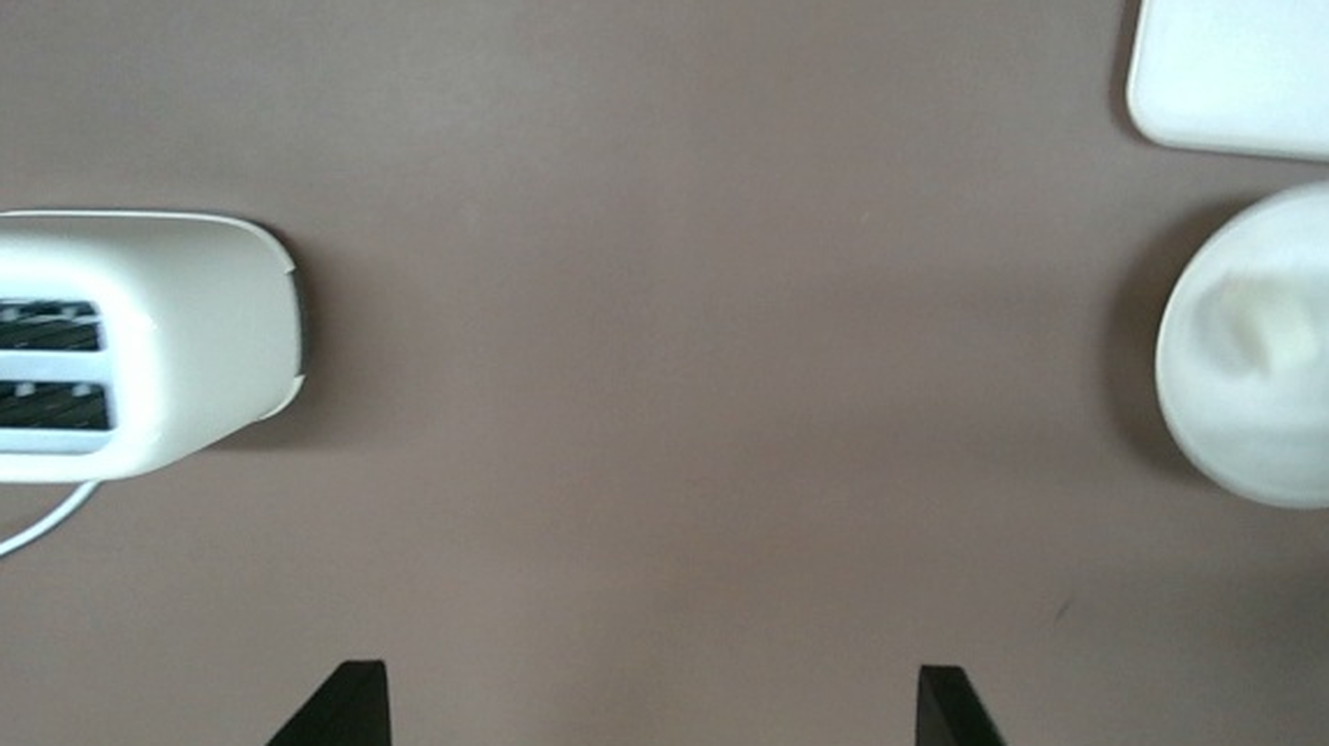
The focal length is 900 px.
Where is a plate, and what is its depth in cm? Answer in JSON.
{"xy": [1327, 415], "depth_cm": 60.4}
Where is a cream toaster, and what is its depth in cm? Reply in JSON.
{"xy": [114, 344], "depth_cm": 44.6}
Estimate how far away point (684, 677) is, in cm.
66.2
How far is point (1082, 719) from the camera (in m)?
0.666
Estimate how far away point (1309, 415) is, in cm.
60.5
